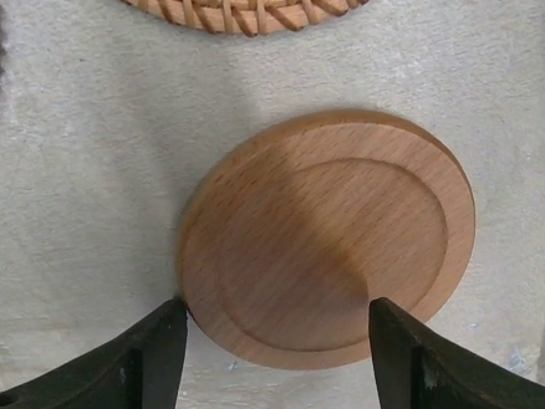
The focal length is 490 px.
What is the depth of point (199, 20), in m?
0.101
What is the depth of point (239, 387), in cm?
17.8
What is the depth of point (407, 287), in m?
0.152
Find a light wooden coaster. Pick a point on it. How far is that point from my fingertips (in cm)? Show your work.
Where the fingertips would meet: at (276, 307), depth ≈ 15.0 cm
Light wooden coaster: at (340, 210), depth ≈ 13.2 cm
Ahead = object depth - fingertip depth = 13.2 - 15.0 = -1.8 cm
Right of the fingertips ≈ 1.7 cm
Down from the fingertips ≈ -2.8 cm
Total distance = √(ahead² + right² + down²) = √((-1.8)² + 1.7² + (-2.8)²) = 3.7 cm
